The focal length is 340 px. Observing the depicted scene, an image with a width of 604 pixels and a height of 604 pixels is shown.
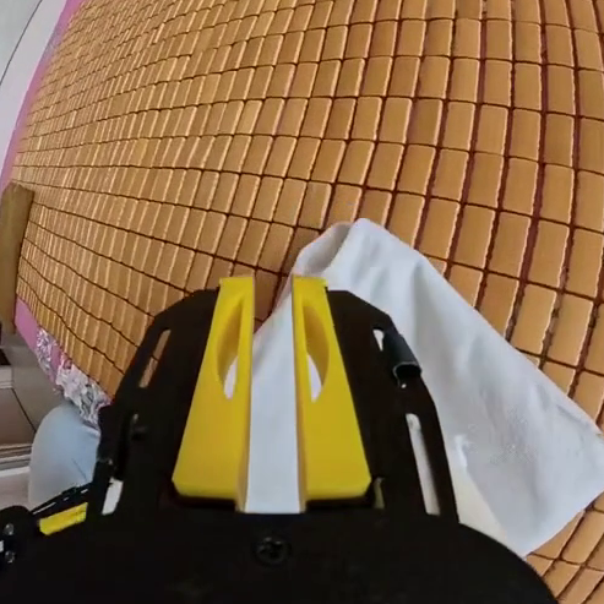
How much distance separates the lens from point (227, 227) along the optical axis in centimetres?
28.4

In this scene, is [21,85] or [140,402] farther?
[21,85]

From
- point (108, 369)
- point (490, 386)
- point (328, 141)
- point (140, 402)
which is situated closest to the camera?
point (140, 402)

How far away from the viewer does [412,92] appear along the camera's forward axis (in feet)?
0.71

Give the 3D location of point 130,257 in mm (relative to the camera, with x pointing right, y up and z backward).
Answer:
(-190, 47, -349)

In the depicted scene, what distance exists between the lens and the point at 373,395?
0.255ft

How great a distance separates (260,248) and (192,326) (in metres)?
0.18

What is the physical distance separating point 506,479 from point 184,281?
29.2cm

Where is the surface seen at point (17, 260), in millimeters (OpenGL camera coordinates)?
(-593, 79, -561)

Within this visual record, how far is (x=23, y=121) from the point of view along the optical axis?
0.68m

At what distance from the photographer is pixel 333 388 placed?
7.9 cm

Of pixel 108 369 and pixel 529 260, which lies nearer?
pixel 529 260

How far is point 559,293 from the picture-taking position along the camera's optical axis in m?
0.17

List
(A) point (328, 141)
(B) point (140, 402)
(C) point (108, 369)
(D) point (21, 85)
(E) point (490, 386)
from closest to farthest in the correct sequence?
(B) point (140, 402), (E) point (490, 386), (A) point (328, 141), (C) point (108, 369), (D) point (21, 85)

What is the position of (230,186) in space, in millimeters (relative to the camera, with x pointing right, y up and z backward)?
(-61, 101, -286)

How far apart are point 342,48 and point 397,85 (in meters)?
0.07

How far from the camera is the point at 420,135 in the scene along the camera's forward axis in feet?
0.70

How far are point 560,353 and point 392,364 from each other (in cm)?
15.3

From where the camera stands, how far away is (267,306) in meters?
0.26

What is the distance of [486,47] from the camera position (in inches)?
7.39

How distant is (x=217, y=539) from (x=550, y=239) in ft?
0.71

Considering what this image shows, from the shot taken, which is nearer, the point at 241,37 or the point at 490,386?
the point at 490,386

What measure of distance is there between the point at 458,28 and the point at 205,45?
11.14 inches
